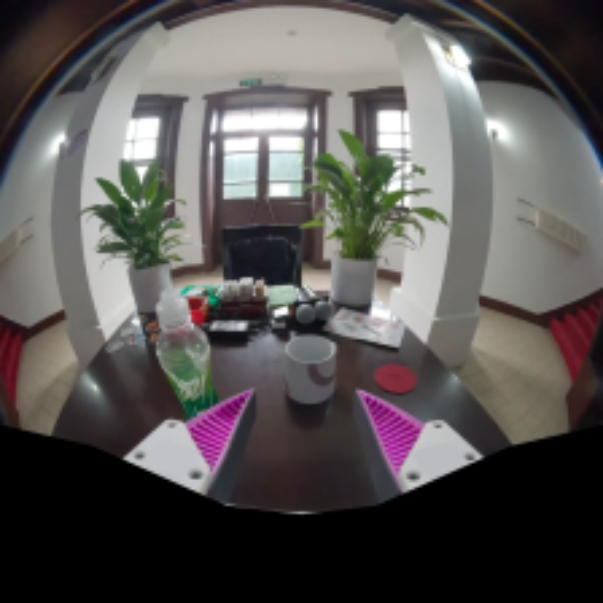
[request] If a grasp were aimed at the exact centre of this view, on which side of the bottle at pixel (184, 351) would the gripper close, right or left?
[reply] right
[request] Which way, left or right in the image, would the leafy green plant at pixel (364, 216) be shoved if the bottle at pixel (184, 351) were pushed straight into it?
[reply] right
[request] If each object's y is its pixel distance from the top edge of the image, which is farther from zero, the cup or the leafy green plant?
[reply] the cup
